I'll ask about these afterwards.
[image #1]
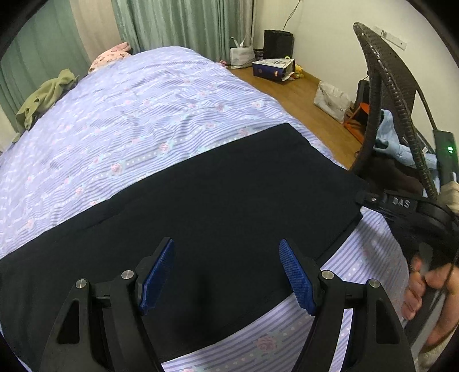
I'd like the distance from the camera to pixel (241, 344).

0.125 m.

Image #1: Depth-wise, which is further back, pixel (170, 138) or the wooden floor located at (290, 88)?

The wooden floor located at (290, 88) is further.

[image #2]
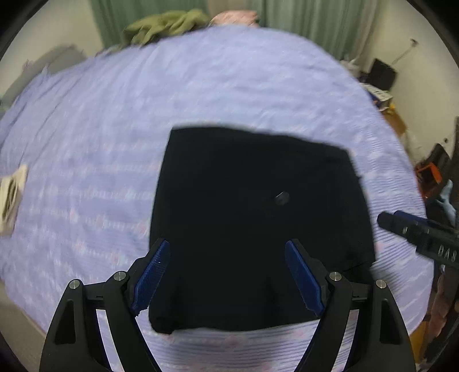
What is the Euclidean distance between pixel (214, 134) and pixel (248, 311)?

I get 0.267 m.

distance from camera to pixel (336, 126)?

Estimated at 0.320 m.

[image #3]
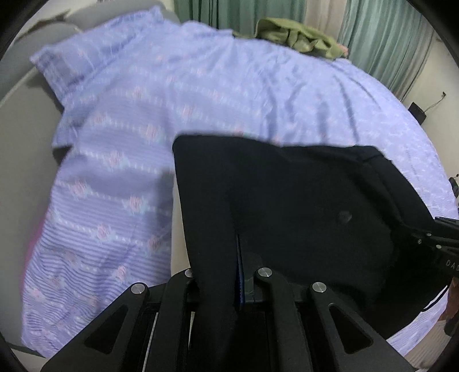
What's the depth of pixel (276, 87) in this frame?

Maybe 0.376 m.

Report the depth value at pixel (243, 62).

0.387 m or so.

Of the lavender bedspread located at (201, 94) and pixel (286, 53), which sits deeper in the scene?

The more distant is pixel (286, 53).

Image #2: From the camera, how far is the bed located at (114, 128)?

Depth: 0.319 m.

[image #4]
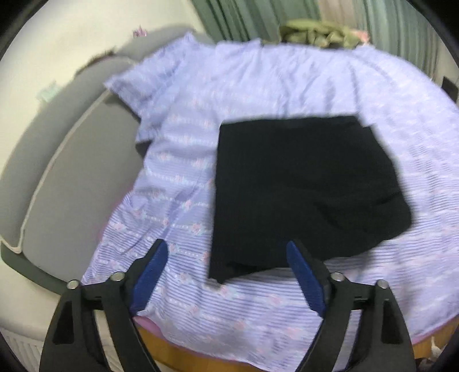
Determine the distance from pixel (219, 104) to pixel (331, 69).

About 0.540 m apart.

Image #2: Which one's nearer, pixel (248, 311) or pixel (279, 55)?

Should be pixel (248, 311).

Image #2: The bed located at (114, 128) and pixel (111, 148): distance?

Roughly 0.062 m.

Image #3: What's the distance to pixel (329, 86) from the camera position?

The depth is 0.440 m.

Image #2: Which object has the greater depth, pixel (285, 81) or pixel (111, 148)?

Pixel (285, 81) is further away.

